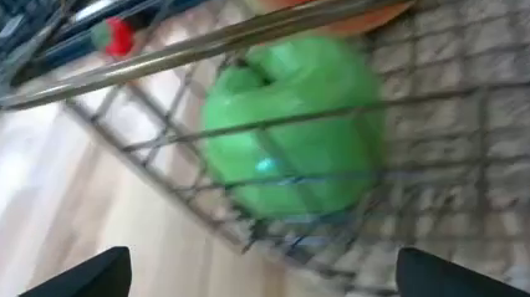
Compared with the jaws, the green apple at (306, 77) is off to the right.
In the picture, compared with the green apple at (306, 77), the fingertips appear lower.
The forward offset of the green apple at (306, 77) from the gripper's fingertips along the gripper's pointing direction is 54 mm.
